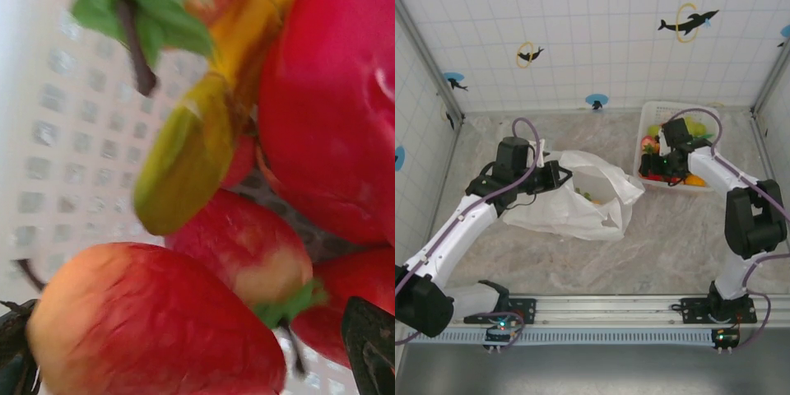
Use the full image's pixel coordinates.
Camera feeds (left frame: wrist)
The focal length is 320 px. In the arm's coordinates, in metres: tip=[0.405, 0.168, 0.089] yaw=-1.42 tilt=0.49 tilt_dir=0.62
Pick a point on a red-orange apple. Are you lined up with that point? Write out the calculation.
Red-orange apple: pixel (161, 322)
Where the gripper would land: (195, 315)
Error right in the picture ≈ -0.003 m
Error up in the picture ≈ 0.007 m (measured parallel to the ground, though from here the point appears below the landing spot)
Picture right, in the arm's axes = (cos(yaw), sin(yaw)) = (cos(-1.42), sin(-1.42)) = (0.150, -0.989)
Picture up, in the arm's axes = (-sin(yaw), cos(yaw)) = (0.989, 0.150)
Move = error right * picture right + error up * picture up = -0.003 * (0.150, -0.989) + 0.007 * (0.989, 0.150) = (0.006, 0.004) m
Target = tip + move = (0.405, 0.168) + (0.006, 0.004) = (0.411, 0.172) m
Length of the move = sqrt(0.006^2 + 0.004^2) = 0.007 m
Lined up (within 0.02 m)? 0.007 < 0.02, so yes
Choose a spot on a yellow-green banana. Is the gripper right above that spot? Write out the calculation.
Yellow-green banana: pixel (185, 164)
Where the gripper would land: (195, 315)
Error right in the picture ≈ 0.001 m
Error up in the picture ≈ 0.043 m
Picture right, in the arm's axes = (cos(yaw), sin(yaw)) = (cos(-1.42), sin(-1.42)) = (0.150, -0.989)
Picture up, in the arm's axes = (-sin(yaw), cos(yaw)) = (0.989, 0.150)
Move = error right * picture right + error up * picture up = 0.001 * (0.150, -0.989) + 0.043 * (0.989, 0.150) = (0.043, 0.005) m
Target = tip + move = (0.405, 0.168) + (0.043, 0.005) = (0.448, 0.173) m
Length of the move = sqrt(0.043^2 + 0.005^2) = 0.043 m
Lined up (within 0.02 m)? 0.043 >= 0.02, so no
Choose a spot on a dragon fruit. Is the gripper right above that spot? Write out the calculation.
Dragon fruit: pixel (350, 108)
Where the gripper would land: (195, 315)
Error right in the picture ≈ 0.034 m
Error up in the picture ≈ 0.049 m
Picture right, in the arm's axes = (cos(yaw), sin(yaw)) = (cos(-1.42), sin(-1.42)) = (0.150, -0.989)
Picture up, in the arm's axes = (-sin(yaw), cos(yaw)) = (0.989, 0.150)
Move = error right * picture right + error up * picture up = 0.034 * (0.150, -0.989) + 0.049 * (0.989, 0.150) = (0.054, -0.026) m
Target = tip + move = (0.405, 0.168) + (0.054, -0.026) = (0.459, 0.142) m
Length of the move = sqrt(0.054^2 + (-0.026)^2) = 0.060 m
Lined up (within 0.02 m)? 0.060 >= 0.02, so no
